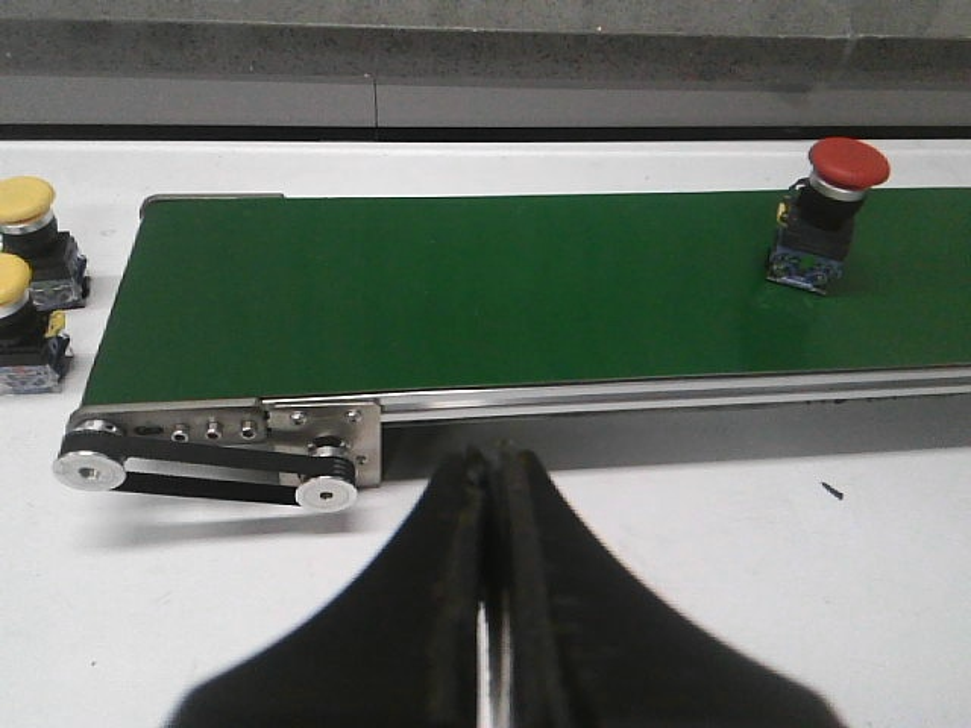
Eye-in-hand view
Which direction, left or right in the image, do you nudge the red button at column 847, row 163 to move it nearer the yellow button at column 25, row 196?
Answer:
left
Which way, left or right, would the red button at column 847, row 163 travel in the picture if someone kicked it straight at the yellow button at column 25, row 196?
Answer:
left
